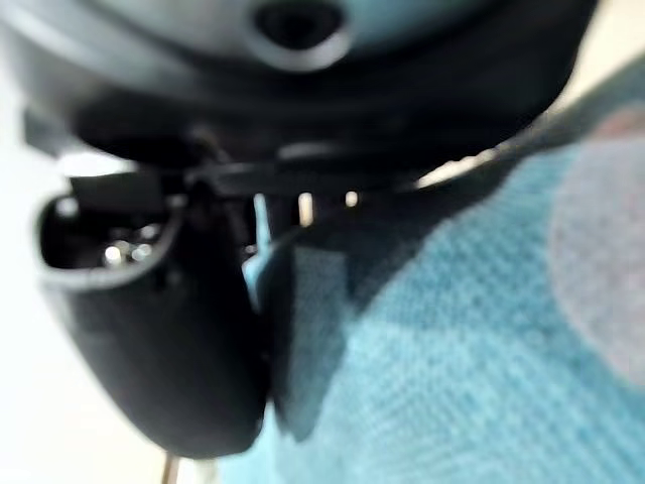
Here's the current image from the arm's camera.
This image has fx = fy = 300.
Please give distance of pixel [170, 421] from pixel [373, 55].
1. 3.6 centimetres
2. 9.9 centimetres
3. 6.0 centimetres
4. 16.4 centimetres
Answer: 2
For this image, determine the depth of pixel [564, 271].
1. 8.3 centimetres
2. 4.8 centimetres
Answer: 2
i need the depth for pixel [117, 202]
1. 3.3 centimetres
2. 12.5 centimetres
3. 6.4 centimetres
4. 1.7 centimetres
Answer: 3
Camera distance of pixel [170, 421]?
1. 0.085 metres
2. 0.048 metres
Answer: 1
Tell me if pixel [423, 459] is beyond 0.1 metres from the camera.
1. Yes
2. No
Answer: 2
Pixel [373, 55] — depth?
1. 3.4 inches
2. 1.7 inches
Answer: 2
